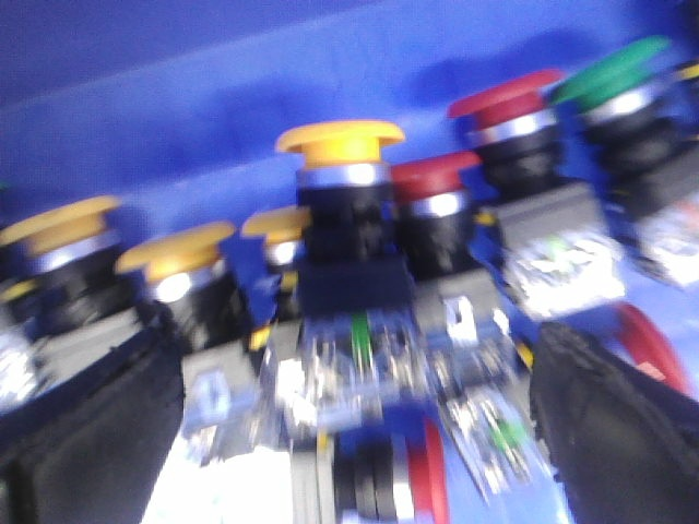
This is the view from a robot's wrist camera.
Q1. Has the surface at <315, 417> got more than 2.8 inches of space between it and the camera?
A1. Yes.

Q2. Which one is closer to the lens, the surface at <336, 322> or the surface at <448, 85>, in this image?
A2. The surface at <336, 322>.

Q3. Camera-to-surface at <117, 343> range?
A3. Approx. 6.7 inches.

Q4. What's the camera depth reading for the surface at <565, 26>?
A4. Approx. 7.5 inches.

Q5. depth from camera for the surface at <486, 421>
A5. Approx. 6.9 inches.

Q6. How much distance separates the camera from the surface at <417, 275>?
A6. Approx. 6.8 inches.

